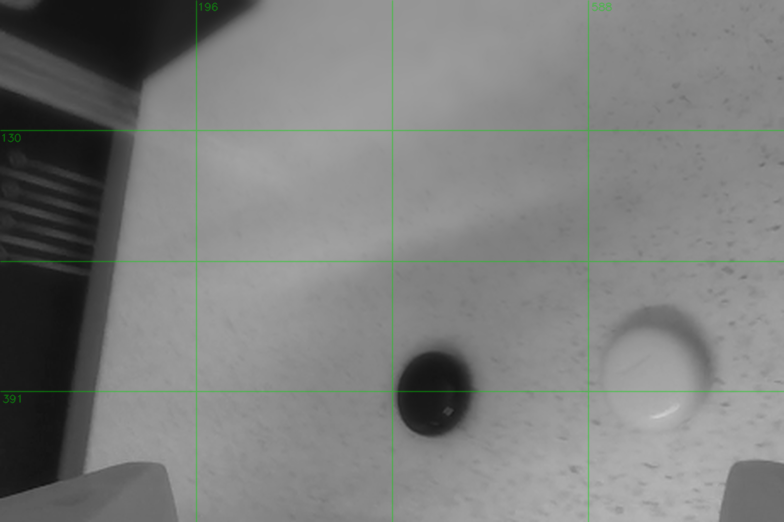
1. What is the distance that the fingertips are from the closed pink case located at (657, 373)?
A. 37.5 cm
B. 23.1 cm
B.
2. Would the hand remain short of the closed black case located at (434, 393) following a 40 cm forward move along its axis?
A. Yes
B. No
B.
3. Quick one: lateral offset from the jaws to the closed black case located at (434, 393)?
0.3 cm left
